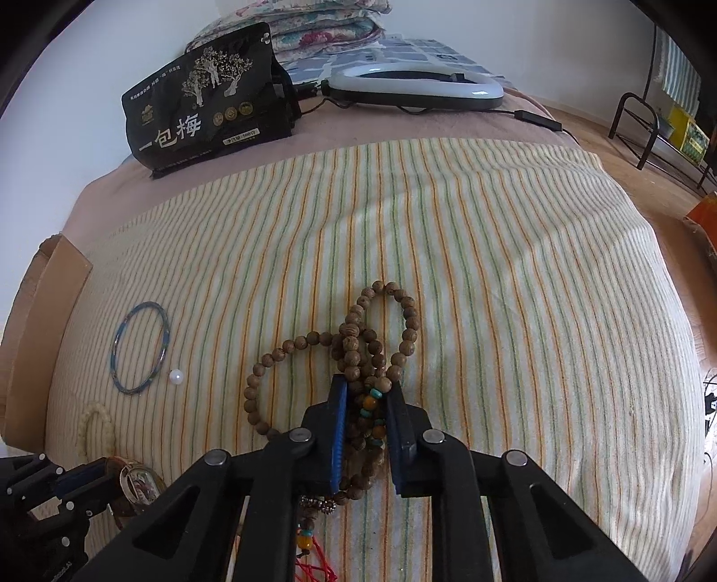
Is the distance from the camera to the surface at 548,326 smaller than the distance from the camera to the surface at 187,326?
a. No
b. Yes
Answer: b.
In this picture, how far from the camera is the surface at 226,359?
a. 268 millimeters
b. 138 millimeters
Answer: b.
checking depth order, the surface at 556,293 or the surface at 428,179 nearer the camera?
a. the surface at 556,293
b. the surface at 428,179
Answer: a.
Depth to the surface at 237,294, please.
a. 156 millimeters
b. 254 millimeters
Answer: a.
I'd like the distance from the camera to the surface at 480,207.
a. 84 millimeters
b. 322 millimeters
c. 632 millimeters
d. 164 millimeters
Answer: d.
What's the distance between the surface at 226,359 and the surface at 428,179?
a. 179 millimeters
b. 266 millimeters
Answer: a.
